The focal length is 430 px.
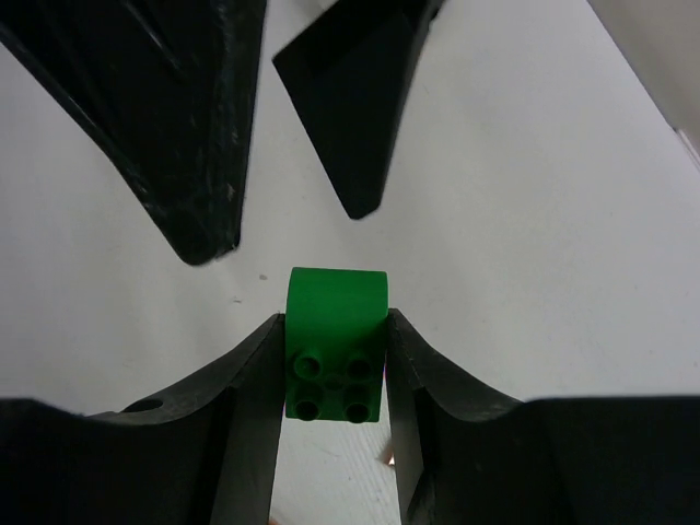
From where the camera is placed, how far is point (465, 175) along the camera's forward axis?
16.06 inches

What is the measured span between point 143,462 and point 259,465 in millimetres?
51

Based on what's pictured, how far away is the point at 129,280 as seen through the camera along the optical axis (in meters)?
0.320

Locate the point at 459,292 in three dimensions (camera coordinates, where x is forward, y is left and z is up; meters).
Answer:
(0.369, -0.092, -0.023)

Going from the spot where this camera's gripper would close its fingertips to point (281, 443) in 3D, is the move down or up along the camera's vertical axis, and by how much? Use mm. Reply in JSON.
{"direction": "down", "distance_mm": 107}

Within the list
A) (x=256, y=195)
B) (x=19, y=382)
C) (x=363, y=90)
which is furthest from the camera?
(x=256, y=195)

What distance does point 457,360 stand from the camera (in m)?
0.350

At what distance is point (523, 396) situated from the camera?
13.84 inches

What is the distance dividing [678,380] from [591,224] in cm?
15.9

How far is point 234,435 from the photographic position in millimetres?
77

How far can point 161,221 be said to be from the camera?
0.088 meters

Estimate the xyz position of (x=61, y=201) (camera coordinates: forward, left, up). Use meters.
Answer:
(0.328, 0.223, 0.049)

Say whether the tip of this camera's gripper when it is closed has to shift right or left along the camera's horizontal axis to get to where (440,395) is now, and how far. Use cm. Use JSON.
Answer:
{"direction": "right", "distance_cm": 2.1}

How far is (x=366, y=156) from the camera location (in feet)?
0.561

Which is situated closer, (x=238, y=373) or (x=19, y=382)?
(x=238, y=373)

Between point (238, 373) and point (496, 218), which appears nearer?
point (238, 373)

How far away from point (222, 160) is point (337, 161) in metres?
0.099

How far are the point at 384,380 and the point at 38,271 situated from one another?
11.59 inches

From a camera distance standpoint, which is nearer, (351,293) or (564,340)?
(351,293)

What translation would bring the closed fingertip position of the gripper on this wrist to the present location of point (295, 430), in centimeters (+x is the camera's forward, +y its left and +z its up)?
(16.1, 3.5, -9.9)

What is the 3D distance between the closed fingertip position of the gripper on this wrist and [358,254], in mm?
215

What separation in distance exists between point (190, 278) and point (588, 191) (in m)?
0.385

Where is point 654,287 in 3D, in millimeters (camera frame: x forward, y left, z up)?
(411, -291, -21)

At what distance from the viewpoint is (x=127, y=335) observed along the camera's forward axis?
30.8 cm

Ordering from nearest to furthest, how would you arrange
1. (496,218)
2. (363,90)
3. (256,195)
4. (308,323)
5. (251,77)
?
(251,77) → (308,323) → (363,90) → (256,195) → (496,218)

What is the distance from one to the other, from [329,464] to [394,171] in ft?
0.820

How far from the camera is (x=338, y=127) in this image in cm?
17.3
